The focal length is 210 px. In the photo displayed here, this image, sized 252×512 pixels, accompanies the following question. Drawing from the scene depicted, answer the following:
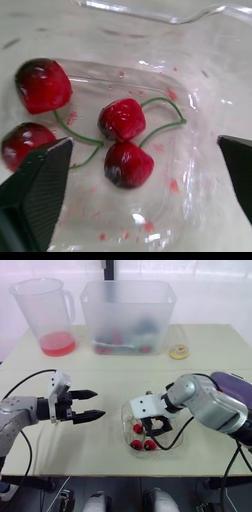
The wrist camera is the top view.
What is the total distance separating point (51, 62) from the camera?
11.9cm

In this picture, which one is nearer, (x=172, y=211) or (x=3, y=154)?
(x=3, y=154)

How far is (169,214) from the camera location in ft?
0.51

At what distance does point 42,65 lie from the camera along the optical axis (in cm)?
11.4

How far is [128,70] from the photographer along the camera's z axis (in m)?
0.15

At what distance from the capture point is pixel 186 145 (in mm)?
156

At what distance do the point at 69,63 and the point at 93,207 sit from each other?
10.3cm

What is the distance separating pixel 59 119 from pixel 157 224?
10.7 centimetres

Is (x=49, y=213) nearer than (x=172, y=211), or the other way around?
(x=49, y=213)

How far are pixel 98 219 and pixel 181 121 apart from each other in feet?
0.31

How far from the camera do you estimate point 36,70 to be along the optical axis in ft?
0.37

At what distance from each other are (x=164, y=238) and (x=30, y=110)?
13.3cm

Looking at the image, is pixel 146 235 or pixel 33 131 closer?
pixel 33 131

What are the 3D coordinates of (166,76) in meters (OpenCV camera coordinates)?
(0.030, -0.037, 0.151)

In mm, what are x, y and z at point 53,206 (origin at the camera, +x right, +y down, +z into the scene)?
(-26, 29, 74)

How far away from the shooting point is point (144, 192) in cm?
15.4

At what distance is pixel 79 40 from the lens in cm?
13.9

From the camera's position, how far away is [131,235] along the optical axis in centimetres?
15.3

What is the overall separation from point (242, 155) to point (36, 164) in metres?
0.08

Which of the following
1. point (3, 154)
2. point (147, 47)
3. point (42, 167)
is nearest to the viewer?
point (42, 167)

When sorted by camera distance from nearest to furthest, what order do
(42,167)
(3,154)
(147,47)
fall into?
(42,167) < (3,154) < (147,47)

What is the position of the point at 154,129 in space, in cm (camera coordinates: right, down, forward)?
(2.1, 0.3, 15.3)

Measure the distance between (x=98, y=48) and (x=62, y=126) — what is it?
60 millimetres
